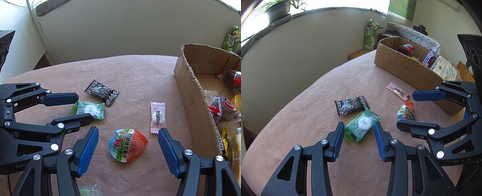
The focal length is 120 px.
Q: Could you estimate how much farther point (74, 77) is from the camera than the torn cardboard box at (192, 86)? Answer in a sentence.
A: The offset in depth of point (74, 77) relative to the torn cardboard box at (192, 86) is 0.107 m.
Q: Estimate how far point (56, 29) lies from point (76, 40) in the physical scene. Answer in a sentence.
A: The actual distance between point (76, 40) and point (56, 29) is close to 0.147 m.
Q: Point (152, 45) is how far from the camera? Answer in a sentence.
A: Seen from the camera, point (152, 45) lies at a depth of 0.594 m.
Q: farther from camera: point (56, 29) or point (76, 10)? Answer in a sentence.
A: Of the pair point (56, 29) and point (76, 10), the one farther out is point (56, 29).
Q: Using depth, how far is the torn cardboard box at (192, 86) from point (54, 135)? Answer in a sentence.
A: The Euclidean distance from the torn cardboard box at (192, 86) to point (54, 135) measures 0.155 m.
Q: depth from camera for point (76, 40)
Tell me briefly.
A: Measured from the camera, point (76, 40) is 0.568 m away.
